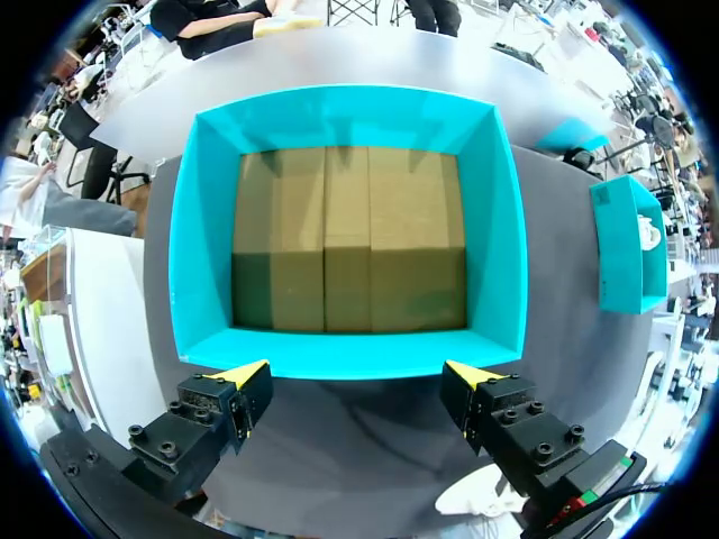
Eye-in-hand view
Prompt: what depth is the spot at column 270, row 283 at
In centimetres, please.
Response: Roughly 33.0 cm from the viewpoint.

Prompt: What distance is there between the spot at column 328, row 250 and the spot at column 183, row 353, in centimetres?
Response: ~23.2 cm

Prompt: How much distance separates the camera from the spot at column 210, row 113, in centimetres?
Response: It's roughly 20.0 cm from the lens.

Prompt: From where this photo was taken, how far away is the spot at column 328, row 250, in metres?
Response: I'd say 0.330 m.

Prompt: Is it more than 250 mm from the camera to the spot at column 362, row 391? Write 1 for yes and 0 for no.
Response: 1

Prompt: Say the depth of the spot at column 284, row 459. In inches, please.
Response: Approximately 13.3 in.

